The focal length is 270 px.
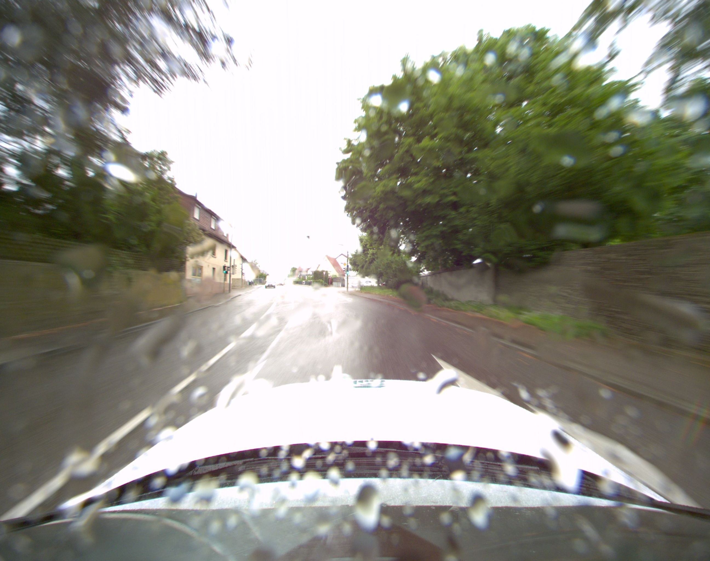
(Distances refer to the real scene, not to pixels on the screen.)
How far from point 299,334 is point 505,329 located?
5.72 meters

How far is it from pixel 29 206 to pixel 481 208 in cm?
1561

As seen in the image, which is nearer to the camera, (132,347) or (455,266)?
(132,347)

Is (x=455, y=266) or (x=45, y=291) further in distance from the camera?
(x=455, y=266)

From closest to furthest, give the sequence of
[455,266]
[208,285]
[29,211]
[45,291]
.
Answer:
[45,291], [29,211], [455,266], [208,285]

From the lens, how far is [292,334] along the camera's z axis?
7496mm

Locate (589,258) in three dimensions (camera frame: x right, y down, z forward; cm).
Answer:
(631, -55, 731)

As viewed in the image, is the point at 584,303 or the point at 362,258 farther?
the point at 362,258

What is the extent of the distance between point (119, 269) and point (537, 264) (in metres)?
16.7

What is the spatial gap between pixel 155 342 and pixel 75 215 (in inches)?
287

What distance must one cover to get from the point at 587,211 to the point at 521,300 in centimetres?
365

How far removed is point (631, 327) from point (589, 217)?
3.56 meters

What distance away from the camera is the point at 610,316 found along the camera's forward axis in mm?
6607

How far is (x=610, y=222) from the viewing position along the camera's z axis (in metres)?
9.12

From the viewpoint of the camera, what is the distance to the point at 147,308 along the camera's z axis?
43.6ft

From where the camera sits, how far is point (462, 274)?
617 inches

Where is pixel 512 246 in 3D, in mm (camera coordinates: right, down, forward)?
(5187, -1105, 9044)

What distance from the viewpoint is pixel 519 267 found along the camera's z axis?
10510 millimetres

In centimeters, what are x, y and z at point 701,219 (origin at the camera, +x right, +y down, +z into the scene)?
(1780, -306, 1384)

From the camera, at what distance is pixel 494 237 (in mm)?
9654

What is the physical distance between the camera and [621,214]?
8049 mm

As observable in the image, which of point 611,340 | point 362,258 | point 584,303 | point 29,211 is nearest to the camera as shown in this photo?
point 611,340

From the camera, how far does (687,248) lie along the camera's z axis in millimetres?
5138
